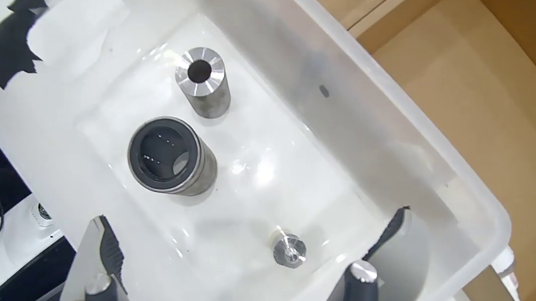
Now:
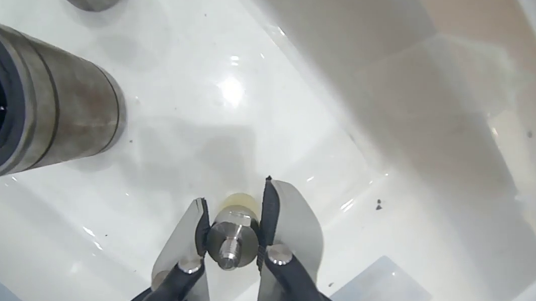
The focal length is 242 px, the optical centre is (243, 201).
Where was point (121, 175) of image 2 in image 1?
[206, 210]
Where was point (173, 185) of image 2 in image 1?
[239, 219]
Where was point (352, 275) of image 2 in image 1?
hidden
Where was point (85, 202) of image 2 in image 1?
[179, 226]
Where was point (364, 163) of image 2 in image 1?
[367, 212]
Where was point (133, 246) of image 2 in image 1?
[203, 261]
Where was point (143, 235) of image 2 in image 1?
[212, 253]
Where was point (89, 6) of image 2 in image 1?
[208, 116]
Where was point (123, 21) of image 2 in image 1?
[224, 124]
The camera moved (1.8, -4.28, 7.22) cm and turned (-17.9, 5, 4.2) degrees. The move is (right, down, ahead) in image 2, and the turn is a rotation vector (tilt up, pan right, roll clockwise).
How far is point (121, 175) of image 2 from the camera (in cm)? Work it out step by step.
In image 1: (206, 210)
Lens distortion: small
Corrected for the turn = (206, 210) rotated by (17.9, -5, -4.2) degrees = (180, 136)
Shift in x = 180 - 121 = 59 px
Pixels from centre = 180 - 243 = -63 px
Depth = (focal length · move right - pixels from centre · move ahead) / shift = (242 · 1.8 - (-63) · 7.22) / 59 = (435.6 - (-454.86)) / 59 = 890.46 / 59 = 15.1 cm
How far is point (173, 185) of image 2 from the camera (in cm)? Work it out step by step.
In image 1: (239, 219)
Lens distortion: small
Corrected for the turn = (239, 219) rotated by (17.9, -5, -4.2) degrees = (216, 143)
Shift in x = 216 - 173 = 43 px
Pixels from centre = 216 - 243 = -27 px
Depth = (focal length · move right - pixels from centre · move ahead) / shift = (242 · 1.8 - (-27) · 7.22) / 43 = (435.6 - (-194.94)) / 43 = 630.54 / 43 = 14.7 cm
